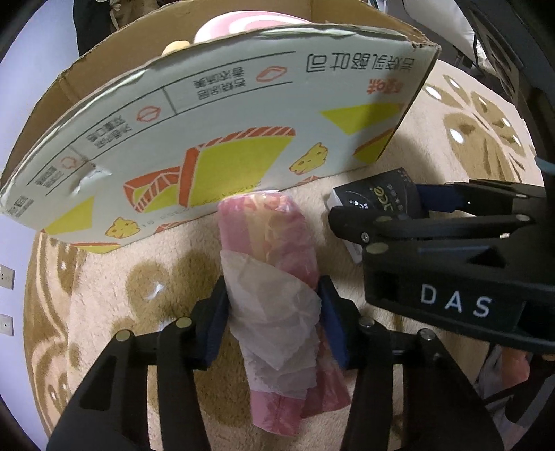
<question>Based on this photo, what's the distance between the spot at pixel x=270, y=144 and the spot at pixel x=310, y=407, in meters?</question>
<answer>0.132</answer>
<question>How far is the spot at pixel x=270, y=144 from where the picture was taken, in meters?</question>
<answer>0.095</answer>
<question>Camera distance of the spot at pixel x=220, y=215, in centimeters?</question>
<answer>12.5</answer>
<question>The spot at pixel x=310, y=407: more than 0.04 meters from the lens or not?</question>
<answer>Yes.</answer>
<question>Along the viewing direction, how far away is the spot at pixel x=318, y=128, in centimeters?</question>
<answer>9.5</answer>
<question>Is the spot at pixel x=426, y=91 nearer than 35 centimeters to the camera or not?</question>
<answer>Yes.</answer>
